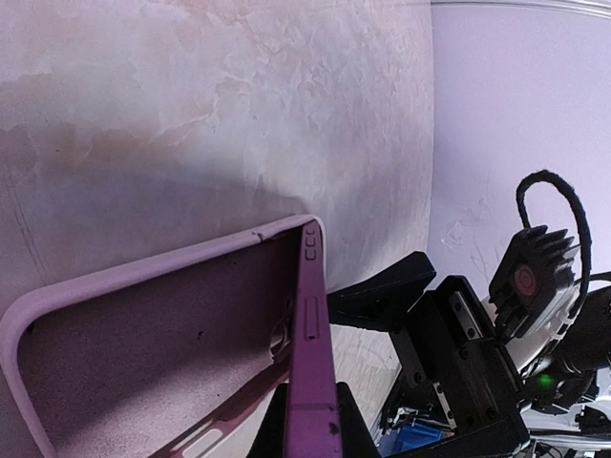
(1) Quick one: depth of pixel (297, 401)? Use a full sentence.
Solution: From the viewpoint of this photo, pixel (297, 401) is 0.065 meters away.
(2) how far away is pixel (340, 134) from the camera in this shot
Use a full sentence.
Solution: The distance from the camera to pixel (340, 134) is 0.206 meters.
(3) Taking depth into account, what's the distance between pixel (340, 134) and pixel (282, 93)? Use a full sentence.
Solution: The Euclidean distance from pixel (340, 134) to pixel (282, 93) measures 0.070 meters.
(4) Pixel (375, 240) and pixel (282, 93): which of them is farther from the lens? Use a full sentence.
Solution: Seen from the camera, of pixel (375, 240) and pixel (282, 93) the further one is pixel (375, 240).
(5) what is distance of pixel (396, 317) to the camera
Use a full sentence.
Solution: The depth of pixel (396, 317) is 0.223 meters.
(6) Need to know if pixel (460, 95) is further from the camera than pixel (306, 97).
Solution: Yes
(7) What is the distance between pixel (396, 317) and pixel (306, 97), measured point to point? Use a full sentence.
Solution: The estimated distance from pixel (306, 97) to pixel (396, 317) is 0.154 meters.
